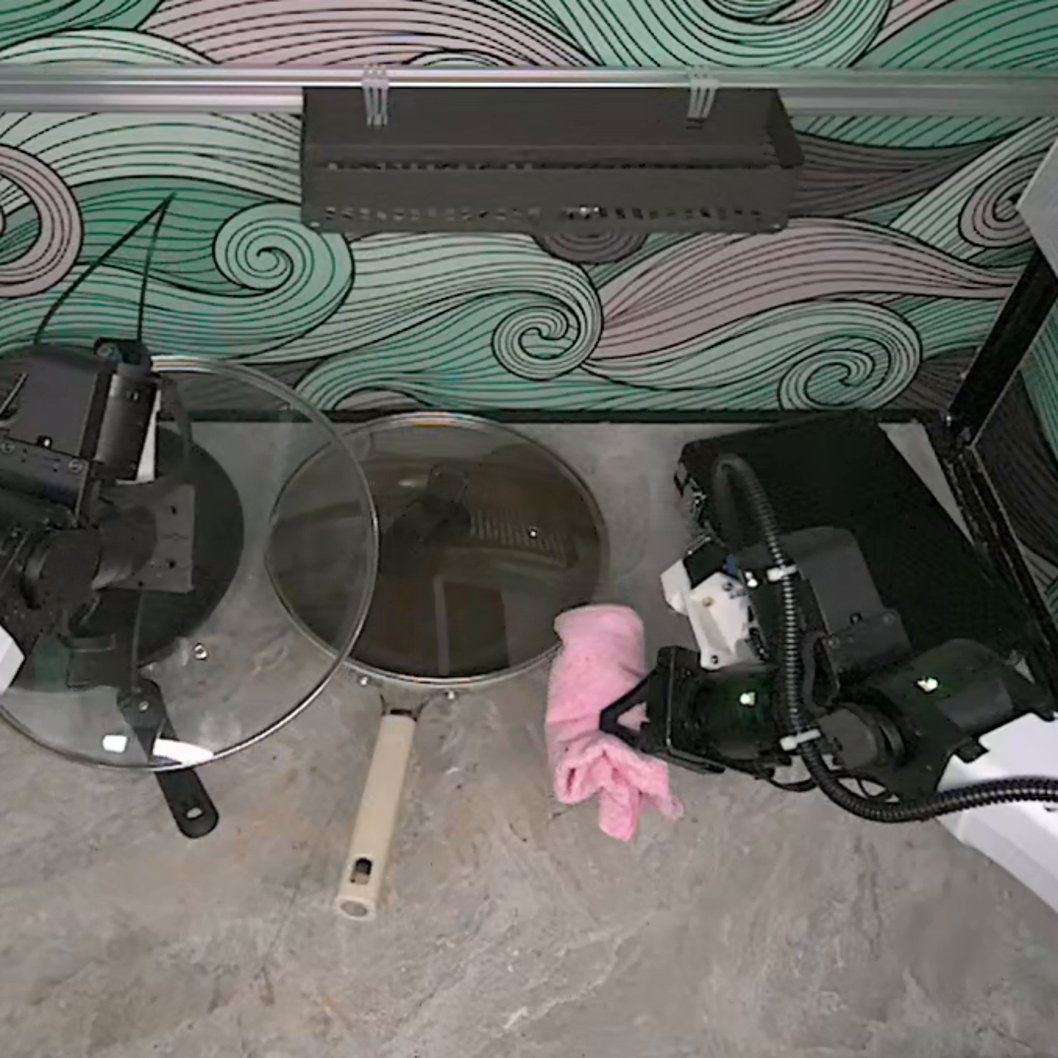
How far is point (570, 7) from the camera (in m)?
0.935
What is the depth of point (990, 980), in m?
0.850
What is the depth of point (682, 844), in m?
0.922
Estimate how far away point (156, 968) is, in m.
0.862
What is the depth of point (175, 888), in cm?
91.1
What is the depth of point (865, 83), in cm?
96.9
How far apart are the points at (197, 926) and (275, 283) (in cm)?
62.2
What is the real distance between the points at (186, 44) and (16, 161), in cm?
20.4
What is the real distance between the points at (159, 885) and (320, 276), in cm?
60.0
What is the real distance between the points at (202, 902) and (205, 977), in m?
0.059
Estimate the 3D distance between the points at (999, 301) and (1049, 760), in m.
0.793
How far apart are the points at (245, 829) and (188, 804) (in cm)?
12.3
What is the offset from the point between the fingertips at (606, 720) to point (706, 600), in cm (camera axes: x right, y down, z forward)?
5.6, -8.8, -4.7
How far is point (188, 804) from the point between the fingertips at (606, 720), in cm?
30.7
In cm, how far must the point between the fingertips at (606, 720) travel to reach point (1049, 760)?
31.3
